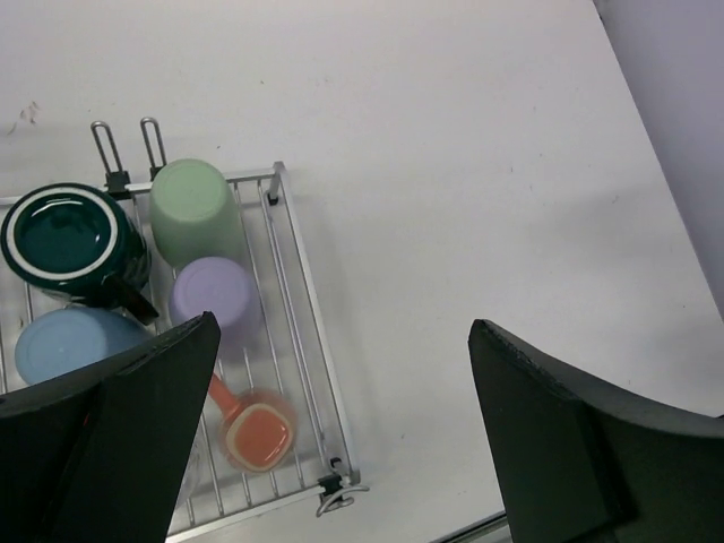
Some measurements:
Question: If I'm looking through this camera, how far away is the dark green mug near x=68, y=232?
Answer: The camera sees the dark green mug near x=68, y=232 at a depth of 31.3 centimeters.

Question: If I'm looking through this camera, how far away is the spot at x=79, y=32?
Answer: The camera sees the spot at x=79, y=32 at a depth of 48.7 centimeters.

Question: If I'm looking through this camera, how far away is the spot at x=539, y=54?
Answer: The camera sees the spot at x=539, y=54 at a depth of 69.0 centimeters.

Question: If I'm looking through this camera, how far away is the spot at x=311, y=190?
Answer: The camera sees the spot at x=311, y=190 at a depth of 52.0 centimeters.

